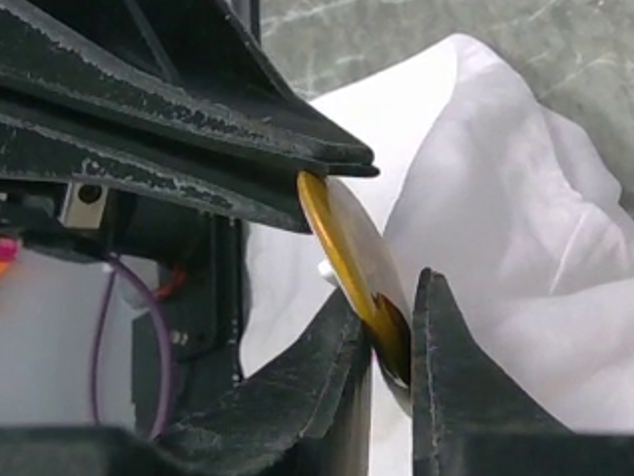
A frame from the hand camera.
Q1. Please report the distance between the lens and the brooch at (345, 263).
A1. About 121 mm

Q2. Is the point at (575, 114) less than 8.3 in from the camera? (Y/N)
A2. N

